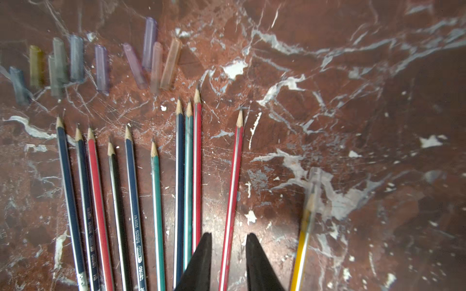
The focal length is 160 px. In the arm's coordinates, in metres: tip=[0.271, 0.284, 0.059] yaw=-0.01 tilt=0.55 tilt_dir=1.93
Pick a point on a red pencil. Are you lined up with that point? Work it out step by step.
Red pencil: pixel (235, 176)
Going straight down, the gripper lands at: (241, 211)
Error right in the picture: about -0.004 m
Error up in the picture: about 0.029 m
Picture right, in the arm's axes = (cos(yaw), sin(yaw)) = (cos(-0.01), sin(-0.01)) = (1.000, -0.010)
Picture up, in the arm's axes = (-sin(yaw), cos(yaw)) = (0.010, 1.000)
Move = error right * picture right + error up * picture up = -0.004 * (1.000, -0.010) + 0.029 * (0.010, 1.000) = (-0.004, 0.029) m
Goal = tip + move = (0.271, 0.284) + (-0.004, 0.029) = (0.267, 0.313) m
Distance to move = sqrt((-0.004)^2 + 0.029^2) = 0.029 m
Lined up (within 0.02 m)? 0.029 >= 0.02, so no
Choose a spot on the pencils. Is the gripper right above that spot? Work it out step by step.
Pencils: pixel (157, 201)
Going straight down, the gripper lands at: (241, 211)
Error right in the picture: about -0.080 m
Error up in the picture: about 0.004 m
Picture right, in the arm's axes = (cos(yaw), sin(yaw)) = (cos(-0.01), sin(-0.01)) = (1.000, -0.010)
Picture up, in the arm's axes = (-sin(yaw), cos(yaw)) = (0.010, 1.000)
Move = error right * picture right + error up * picture up = -0.080 * (1.000, -0.010) + 0.004 * (0.010, 1.000) = (-0.080, 0.005) m
Goal = tip + move = (0.271, 0.284) + (-0.080, 0.005) = (0.191, 0.289) m
Distance to move = sqrt((-0.080)^2 + 0.005^2) = 0.080 m
Lined up (within 0.02 m)? 0.080 >= 0.02, so no
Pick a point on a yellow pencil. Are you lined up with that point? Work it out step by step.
Yellow pencil: pixel (302, 241)
Going straight down, the gripper lands at: (241, 211)
Error right in the picture: about 0.050 m
Error up in the picture: about -0.019 m
Picture right, in the arm's axes = (cos(yaw), sin(yaw)) = (cos(-0.01), sin(-0.01)) = (1.000, -0.010)
Picture up, in the arm's axes = (-sin(yaw), cos(yaw)) = (0.010, 1.000)
Move = error right * picture right + error up * picture up = 0.050 * (1.000, -0.010) + (-0.019) * (0.010, 1.000) = (0.050, -0.019) m
Goal = tip + move = (0.271, 0.284) + (0.050, -0.019) = (0.321, 0.265) m
Distance to move = sqrt(0.050^2 + (-0.019)^2) = 0.053 m
Lined up (within 0.02 m)? 0.053 >= 0.02, so no
